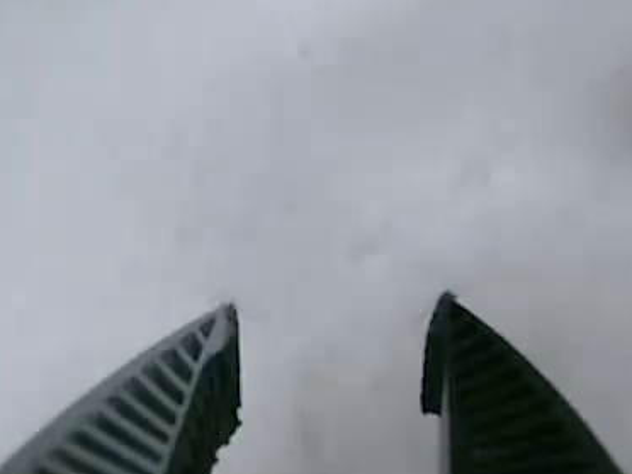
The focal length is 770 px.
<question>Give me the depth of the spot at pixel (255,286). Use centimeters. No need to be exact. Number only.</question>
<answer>23</answer>
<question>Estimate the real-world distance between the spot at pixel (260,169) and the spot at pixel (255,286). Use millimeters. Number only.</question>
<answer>45</answer>
